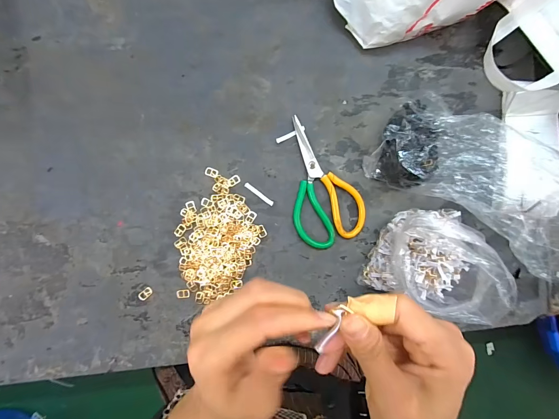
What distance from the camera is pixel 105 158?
404 mm

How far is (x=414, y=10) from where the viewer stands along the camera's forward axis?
1.296 ft

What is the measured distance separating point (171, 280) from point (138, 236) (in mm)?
78

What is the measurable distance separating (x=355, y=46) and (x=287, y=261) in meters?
0.344

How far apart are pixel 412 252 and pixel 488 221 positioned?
10.4cm

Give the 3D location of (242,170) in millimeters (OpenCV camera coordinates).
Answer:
(-56, -59, 429)

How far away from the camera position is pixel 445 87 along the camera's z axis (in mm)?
456

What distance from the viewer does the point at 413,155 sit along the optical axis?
0.385m

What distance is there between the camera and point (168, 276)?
421 mm

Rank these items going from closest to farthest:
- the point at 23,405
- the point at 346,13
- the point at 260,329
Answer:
1. the point at 260,329
2. the point at 346,13
3. the point at 23,405

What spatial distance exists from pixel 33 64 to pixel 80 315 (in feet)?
1.154

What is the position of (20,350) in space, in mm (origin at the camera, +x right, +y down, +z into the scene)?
(-361, 197, 403)

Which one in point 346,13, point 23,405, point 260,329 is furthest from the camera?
point 23,405

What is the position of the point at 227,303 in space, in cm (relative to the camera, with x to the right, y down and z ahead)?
(-3.2, 5.8, 17.6)

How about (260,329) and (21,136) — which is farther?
(21,136)

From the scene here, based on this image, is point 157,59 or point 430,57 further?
point 430,57

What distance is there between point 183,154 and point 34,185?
0.203 meters

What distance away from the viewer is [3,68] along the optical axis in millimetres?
391

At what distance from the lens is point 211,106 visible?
423 mm

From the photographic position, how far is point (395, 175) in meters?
0.409

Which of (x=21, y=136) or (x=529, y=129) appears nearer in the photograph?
(x=21, y=136)

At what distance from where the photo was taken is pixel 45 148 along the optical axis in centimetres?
39.8

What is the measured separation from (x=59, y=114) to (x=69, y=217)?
0.143 m
